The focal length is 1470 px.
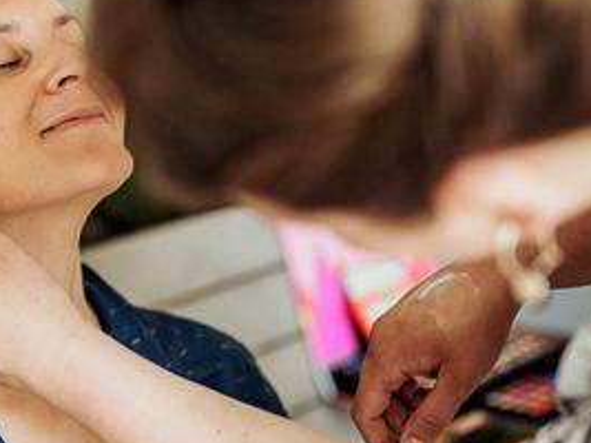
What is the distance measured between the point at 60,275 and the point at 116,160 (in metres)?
0.16

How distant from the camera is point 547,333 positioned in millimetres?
2511

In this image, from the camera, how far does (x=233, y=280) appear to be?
8.17 ft

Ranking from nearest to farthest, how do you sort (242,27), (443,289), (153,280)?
(242,27)
(443,289)
(153,280)

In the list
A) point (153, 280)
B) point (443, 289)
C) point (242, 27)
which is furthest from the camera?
point (153, 280)

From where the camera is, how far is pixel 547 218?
2.69 ft

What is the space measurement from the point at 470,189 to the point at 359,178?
2.5 inches

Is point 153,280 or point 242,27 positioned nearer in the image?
point 242,27

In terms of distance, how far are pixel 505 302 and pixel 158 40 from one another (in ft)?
2.33

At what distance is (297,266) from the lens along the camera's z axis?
8.29 ft

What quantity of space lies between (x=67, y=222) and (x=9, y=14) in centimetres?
24

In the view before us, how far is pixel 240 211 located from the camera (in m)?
2.56

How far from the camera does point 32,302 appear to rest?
44.9 inches

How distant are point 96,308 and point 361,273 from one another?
959 millimetres

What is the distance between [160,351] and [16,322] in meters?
0.55

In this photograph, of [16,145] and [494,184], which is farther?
[16,145]

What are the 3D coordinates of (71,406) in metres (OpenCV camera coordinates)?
(-0.17, 0.14, 1.08)

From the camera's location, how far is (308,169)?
0.76 metres

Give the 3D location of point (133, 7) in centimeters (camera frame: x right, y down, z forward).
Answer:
(-8, -11, 75)

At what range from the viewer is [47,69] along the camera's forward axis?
4.99ft

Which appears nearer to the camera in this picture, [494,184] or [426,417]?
[494,184]

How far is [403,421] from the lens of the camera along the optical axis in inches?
57.6

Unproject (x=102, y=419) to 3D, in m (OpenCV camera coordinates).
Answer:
(-0.14, 0.14, 1.06)
